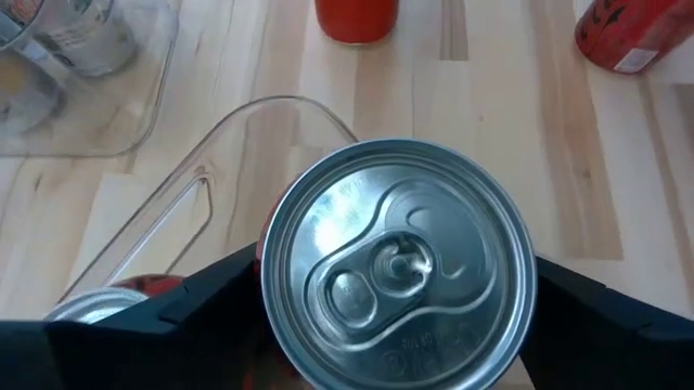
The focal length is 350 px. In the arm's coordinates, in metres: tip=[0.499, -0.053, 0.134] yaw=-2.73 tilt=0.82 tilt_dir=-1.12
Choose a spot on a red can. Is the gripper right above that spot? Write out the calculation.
Red can: at (396, 275)
Spot straight below the gripper: (382, 259)
Error right in the image: about 0.002 m
Error up in the image: about -0.012 m
Image right, in the arm's axes = (cos(yaw), sin(yaw)) = (cos(-2.73), sin(-2.73)) = (-0.916, -0.400)
Image up, in the arm's axes = (-sin(yaw), cos(yaw)) = (0.400, -0.916)
Move = error right * image right + error up * image up = 0.002 * (-0.916, -0.400) + (-0.012) * (0.400, -0.916) = (-0.007, 0.010) m
Goal = tip + move = (0.499, -0.053) + (-0.007, 0.010) = (0.492, -0.043) m
Distance to move = sqrt((-0.007)^2 + 0.010^2) = 0.012 m
Lined up (within 0.02 m)? 0.012 < 0.02, so yes
